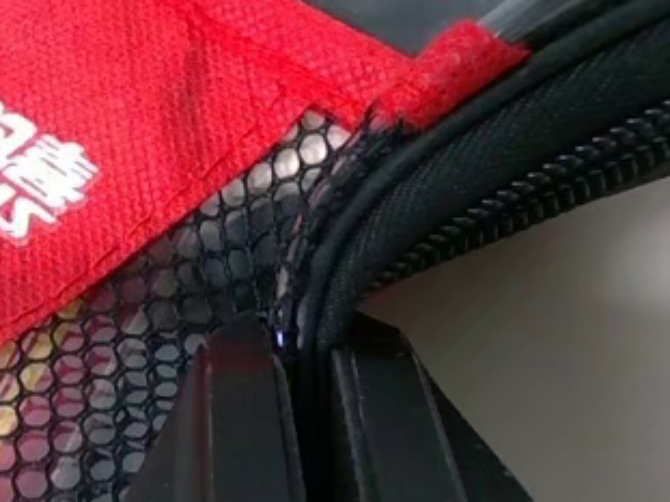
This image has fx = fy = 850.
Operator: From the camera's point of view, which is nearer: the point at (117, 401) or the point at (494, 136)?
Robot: the point at (494, 136)
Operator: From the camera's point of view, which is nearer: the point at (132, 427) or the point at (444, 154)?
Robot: the point at (444, 154)
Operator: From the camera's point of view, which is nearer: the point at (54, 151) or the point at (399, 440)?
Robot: the point at (399, 440)
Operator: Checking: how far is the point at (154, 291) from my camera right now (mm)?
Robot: approximately 102 millimetres
